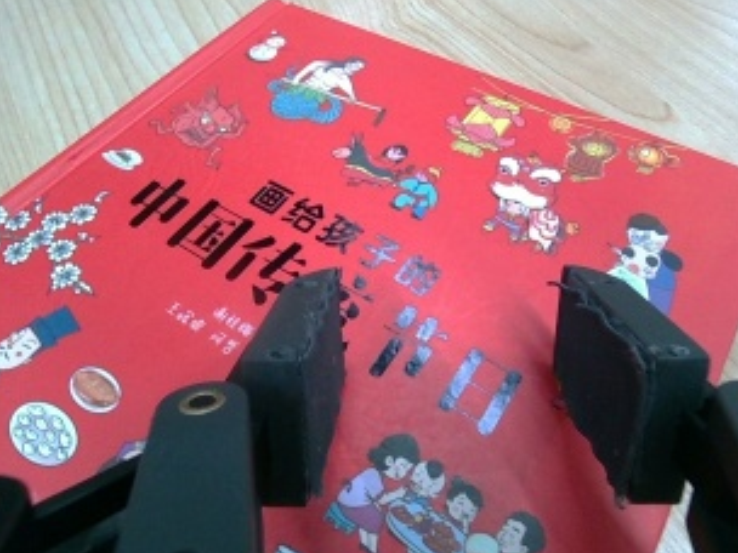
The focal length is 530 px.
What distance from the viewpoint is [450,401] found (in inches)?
4.16

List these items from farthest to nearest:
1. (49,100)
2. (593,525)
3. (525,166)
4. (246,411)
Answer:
(49,100) → (525,166) → (593,525) → (246,411)

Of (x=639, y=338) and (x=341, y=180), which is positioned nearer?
(x=639, y=338)

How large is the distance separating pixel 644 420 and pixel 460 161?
9.1 centimetres

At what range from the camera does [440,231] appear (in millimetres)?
129

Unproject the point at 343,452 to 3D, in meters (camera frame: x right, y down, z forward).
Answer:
(-0.005, 0.034, 0.103)

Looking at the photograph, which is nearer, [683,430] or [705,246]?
[683,430]

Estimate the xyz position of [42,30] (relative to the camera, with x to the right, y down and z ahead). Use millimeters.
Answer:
(-127, -96, 214)

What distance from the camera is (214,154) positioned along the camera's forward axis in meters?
0.151

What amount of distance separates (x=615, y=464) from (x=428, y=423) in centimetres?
4.0

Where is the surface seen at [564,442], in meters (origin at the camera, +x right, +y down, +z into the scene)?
(0.038, 0.032, 0.099)

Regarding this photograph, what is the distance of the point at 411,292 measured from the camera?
12.0cm

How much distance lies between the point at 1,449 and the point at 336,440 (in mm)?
67

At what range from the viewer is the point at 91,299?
0.420ft

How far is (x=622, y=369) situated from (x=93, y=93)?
0.193 metres

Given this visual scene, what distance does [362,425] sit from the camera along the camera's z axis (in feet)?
0.344

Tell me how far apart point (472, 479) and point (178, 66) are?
15.4 cm

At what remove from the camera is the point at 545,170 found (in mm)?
136

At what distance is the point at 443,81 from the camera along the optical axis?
6.26 inches

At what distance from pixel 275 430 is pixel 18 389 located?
78mm

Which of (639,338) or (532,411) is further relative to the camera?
(532,411)

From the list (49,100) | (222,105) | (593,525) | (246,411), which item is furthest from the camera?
(49,100)

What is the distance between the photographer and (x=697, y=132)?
6.04 inches
